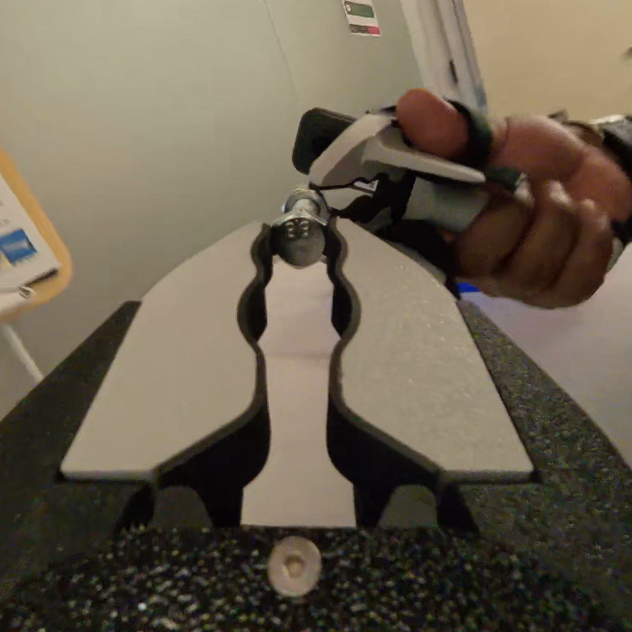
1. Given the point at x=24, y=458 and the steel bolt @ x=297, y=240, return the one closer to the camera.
That would be the point at x=24, y=458.
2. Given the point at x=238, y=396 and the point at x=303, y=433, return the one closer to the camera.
That would be the point at x=238, y=396.
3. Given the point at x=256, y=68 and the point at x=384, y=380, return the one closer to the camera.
That would be the point at x=384, y=380.
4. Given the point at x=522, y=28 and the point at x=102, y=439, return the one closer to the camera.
That would be the point at x=102, y=439.
